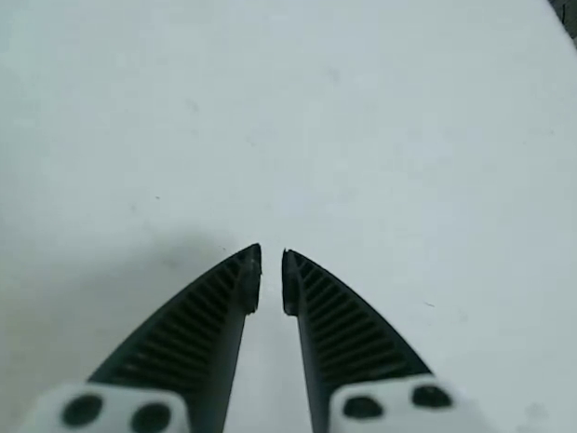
closer to viewer pixel 284,124 vs pixel 387,341	pixel 387,341
camera-to-pixel 137,11 distance (m)	0.18
pixel 155,245 distance to camera (m)	0.17
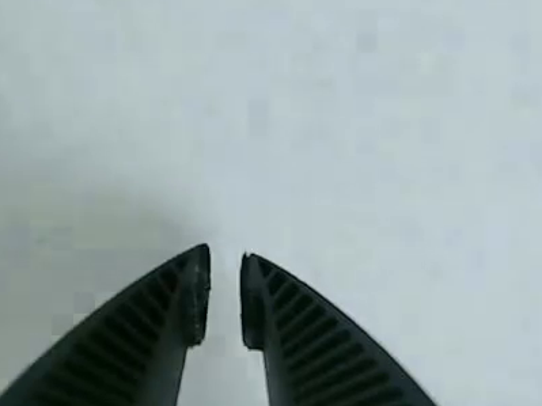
camera-to-pixel 64,110 distance (m)	0.15
pixel 216,337 distance to camera (m)	0.16
